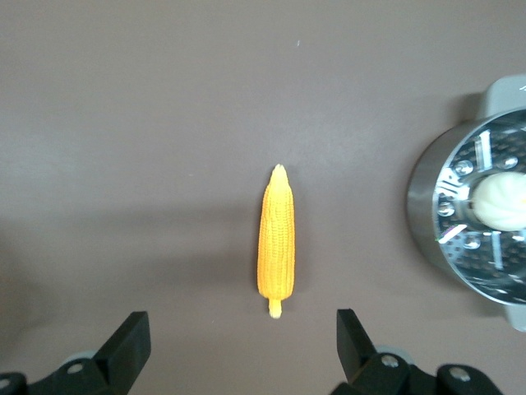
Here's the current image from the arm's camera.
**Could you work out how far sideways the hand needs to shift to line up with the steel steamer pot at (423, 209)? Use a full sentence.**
Compared with the fingertips, the steel steamer pot at (423, 209) sits off to the side by 21 cm to the right.

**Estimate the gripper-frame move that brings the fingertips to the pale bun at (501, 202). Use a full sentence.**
In the end effector's own frame, reaching the pale bun at (501, 202) takes a move of 31 cm to the right, 3 cm up and 24 cm forward.

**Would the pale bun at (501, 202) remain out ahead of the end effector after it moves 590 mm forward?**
no

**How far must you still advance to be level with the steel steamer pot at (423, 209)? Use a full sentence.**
Measured along the approach axis, the fingertips are short of the steel steamer pot at (423, 209) by 23 cm.

